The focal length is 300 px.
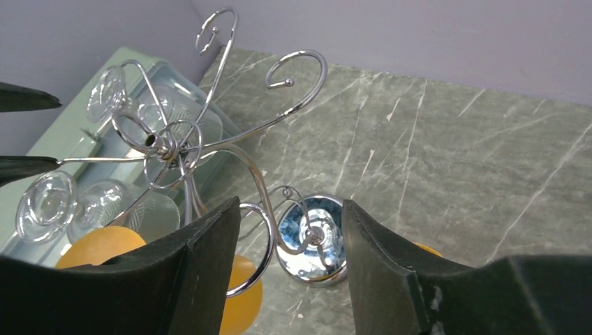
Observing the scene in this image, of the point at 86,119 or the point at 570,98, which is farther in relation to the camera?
the point at 86,119

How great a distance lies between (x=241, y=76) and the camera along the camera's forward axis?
2.379 feet

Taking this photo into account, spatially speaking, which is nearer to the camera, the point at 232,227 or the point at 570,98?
the point at 232,227

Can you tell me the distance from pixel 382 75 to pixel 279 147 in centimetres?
24.0

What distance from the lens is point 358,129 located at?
21.47 inches

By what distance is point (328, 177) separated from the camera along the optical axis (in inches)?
20.87

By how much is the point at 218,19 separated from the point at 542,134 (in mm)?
691

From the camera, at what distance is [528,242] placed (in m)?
0.384

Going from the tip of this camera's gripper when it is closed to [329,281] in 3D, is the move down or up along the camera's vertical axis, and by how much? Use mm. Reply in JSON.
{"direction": "down", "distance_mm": 156}

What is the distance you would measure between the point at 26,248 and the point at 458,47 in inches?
28.27

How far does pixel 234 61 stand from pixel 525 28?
59.7cm

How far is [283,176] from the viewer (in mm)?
566

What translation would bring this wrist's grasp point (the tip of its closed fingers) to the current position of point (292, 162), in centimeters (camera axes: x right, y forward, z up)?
(-1.2, 42.2, 2.6)

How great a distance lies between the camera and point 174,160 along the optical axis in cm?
22.1

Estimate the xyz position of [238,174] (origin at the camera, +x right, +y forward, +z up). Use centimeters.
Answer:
(-12.7, 60.8, -1.6)

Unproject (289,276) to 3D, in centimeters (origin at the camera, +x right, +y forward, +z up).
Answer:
(-1.9, 48.6, -17.8)

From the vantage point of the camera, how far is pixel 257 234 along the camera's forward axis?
1.762 ft

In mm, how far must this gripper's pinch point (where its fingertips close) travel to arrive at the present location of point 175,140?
115

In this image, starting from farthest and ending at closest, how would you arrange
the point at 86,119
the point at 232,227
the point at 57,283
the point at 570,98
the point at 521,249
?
the point at 86,119
the point at 570,98
the point at 521,249
the point at 232,227
the point at 57,283

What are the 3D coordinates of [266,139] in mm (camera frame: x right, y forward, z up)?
(-72, 618, 55)

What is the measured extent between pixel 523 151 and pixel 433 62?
0.193m

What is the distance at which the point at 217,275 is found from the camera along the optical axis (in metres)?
0.110

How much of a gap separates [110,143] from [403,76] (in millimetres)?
511

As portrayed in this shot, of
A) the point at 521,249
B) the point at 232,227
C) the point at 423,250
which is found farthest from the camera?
the point at 521,249

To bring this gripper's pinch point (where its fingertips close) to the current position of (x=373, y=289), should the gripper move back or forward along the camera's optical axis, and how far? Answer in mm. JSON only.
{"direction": "back", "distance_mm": 67}

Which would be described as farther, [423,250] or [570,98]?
[570,98]

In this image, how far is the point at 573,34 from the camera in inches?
13.96
